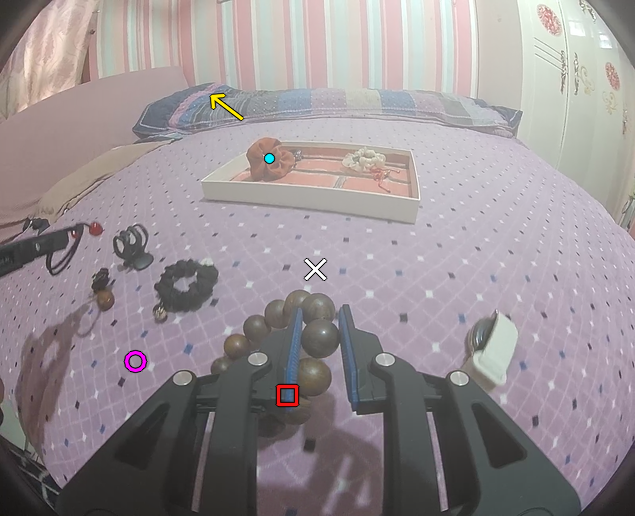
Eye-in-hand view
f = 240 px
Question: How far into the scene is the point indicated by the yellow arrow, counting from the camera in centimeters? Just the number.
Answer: 125.2

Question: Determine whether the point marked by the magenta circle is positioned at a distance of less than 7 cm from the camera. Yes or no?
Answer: no

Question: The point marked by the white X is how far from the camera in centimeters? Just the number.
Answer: 23.0

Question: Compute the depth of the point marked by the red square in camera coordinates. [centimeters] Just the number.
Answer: 6.2

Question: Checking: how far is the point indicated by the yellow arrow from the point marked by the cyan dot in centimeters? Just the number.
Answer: 134.0

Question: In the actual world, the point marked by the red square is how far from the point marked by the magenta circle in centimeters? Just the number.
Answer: 17.7

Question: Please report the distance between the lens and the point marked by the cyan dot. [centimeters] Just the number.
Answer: 40.0

